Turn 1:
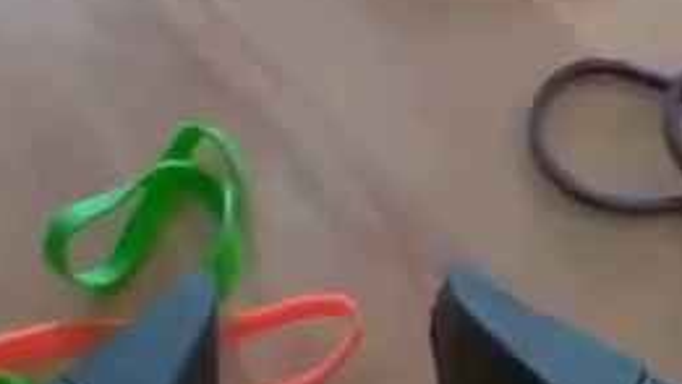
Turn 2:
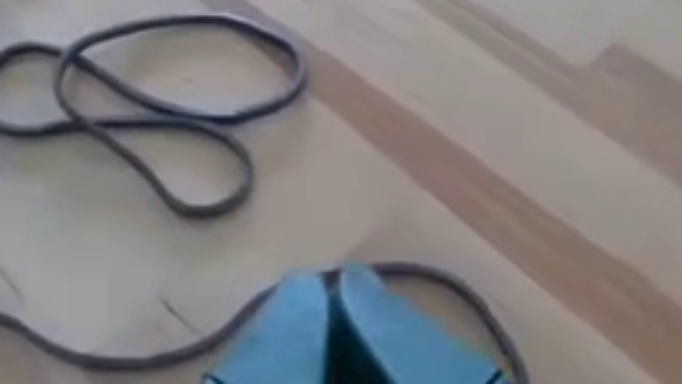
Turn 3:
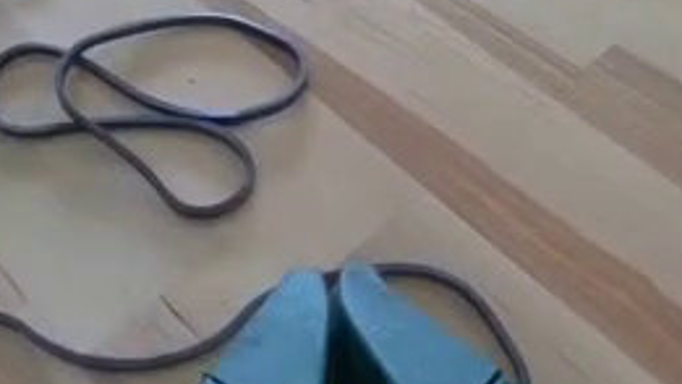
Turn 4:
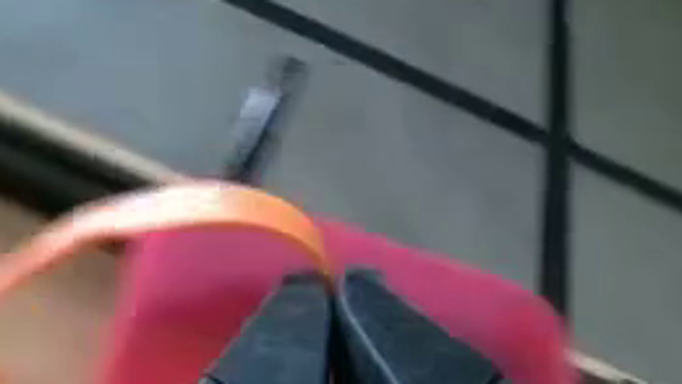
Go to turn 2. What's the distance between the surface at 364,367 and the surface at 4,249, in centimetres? 14.8
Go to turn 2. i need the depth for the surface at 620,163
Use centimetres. 21.6
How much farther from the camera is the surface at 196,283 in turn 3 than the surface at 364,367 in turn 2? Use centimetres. 11.7
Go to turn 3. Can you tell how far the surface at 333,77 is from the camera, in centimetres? 23.1
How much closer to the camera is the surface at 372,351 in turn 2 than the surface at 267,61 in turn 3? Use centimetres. 15.2
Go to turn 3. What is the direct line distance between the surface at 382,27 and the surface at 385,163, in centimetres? 4.5
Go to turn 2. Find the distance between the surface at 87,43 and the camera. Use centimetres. 23.3
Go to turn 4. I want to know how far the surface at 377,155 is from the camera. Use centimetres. 166.0
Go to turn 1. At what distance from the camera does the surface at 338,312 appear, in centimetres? 15.3
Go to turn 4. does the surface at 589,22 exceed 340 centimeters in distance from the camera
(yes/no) no
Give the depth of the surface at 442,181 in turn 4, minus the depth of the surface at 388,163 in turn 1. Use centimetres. 152.7
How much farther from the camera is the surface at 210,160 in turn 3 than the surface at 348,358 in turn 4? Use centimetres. 13.0
